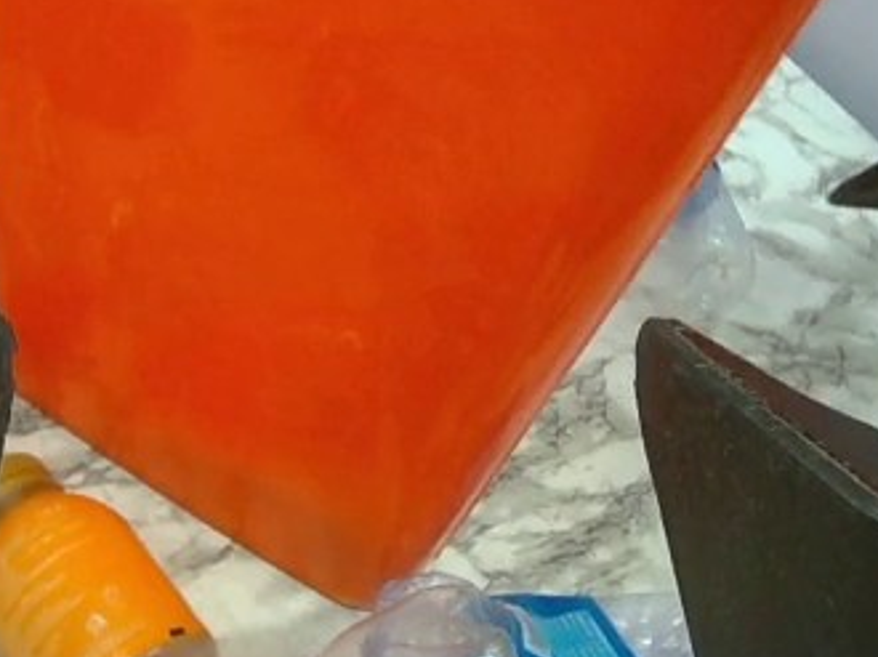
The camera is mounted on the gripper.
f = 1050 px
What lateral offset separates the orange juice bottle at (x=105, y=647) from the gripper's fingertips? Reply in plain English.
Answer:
For the orange juice bottle at (x=105, y=647): 83 mm to the left.
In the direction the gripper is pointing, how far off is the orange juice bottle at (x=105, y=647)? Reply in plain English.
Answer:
I'd say 31 mm.
